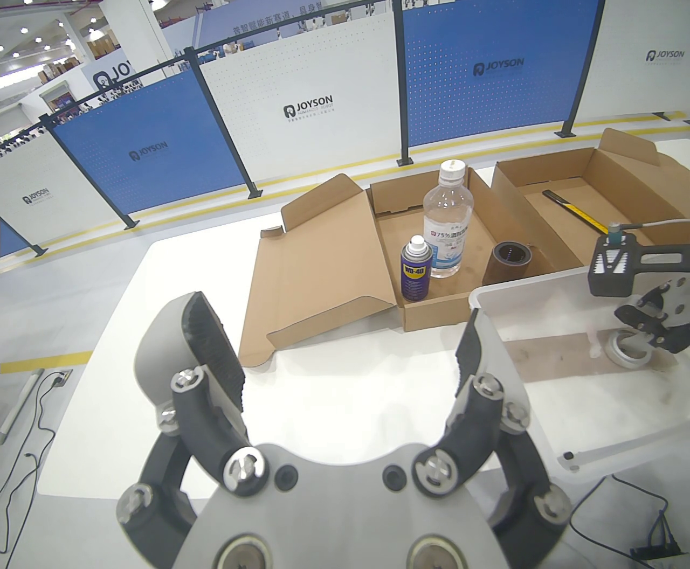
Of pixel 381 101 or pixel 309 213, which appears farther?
pixel 381 101

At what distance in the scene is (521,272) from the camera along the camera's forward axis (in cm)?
35.4

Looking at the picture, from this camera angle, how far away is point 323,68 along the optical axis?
1863mm

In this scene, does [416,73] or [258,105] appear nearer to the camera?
[416,73]

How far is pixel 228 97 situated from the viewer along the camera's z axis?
1.989 metres

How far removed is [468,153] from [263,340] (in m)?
2.561

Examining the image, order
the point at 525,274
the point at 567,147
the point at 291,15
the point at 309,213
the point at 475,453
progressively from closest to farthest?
the point at 475,453 < the point at 525,274 < the point at 309,213 < the point at 291,15 < the point at 567,147

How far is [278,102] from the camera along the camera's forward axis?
202.9 centimetres

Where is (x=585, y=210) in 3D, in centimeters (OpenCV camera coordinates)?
(47.7, -16.3, 46.9)

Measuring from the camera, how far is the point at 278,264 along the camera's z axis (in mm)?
539

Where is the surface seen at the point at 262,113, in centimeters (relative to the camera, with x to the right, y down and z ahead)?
(-62.7, -150.6, 208.6)

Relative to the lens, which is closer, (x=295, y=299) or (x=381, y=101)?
(x=295, y=299)

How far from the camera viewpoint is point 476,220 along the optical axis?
0.508 meters

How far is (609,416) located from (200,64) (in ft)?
9.101

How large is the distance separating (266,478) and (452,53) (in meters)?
2.640

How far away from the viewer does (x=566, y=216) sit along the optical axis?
1.538ft

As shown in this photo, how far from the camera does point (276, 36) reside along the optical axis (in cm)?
175.5

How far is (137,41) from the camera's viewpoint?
6.589 ft

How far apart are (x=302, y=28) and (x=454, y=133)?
144.8 cm

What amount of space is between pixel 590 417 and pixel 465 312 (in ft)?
0.606

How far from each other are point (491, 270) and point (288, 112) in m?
2.346

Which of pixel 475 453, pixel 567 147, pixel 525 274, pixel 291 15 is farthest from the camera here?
pixel 567 147

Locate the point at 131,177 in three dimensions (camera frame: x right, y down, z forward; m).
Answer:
(-2.039, -1.162, 2.435)
